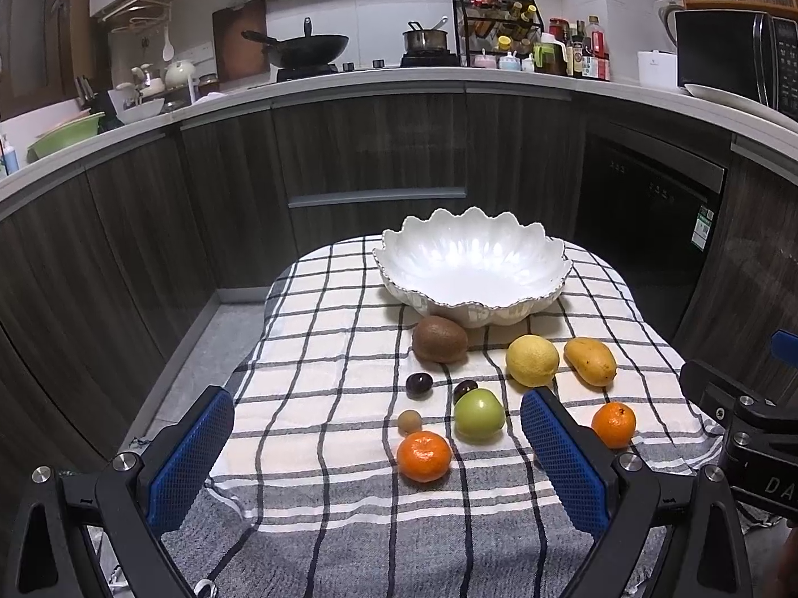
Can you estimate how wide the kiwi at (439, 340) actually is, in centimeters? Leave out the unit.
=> 6.2
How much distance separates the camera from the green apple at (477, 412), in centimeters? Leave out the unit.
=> 28.3
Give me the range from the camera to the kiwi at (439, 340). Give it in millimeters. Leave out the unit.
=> 371
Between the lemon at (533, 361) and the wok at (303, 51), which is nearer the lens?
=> lemon
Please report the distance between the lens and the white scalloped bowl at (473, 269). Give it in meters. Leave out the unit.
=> 0.555
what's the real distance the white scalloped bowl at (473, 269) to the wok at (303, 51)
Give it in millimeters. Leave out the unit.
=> 995
